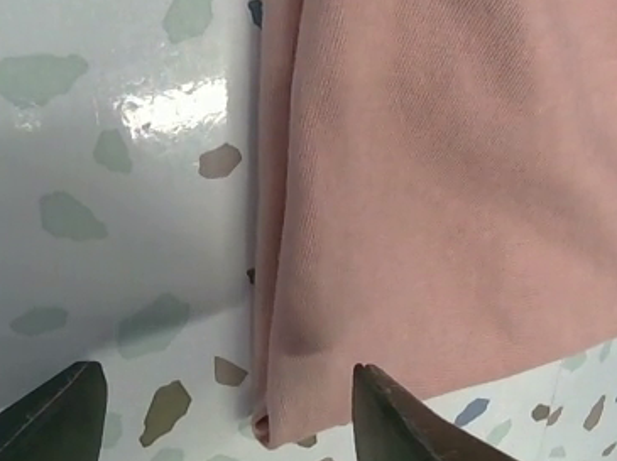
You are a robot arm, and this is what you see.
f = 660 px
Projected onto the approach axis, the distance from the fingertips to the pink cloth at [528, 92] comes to 4.4 cm.
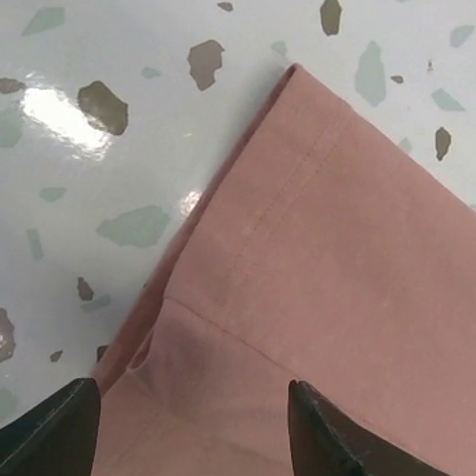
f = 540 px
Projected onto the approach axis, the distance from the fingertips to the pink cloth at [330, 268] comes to 6.7 cm.
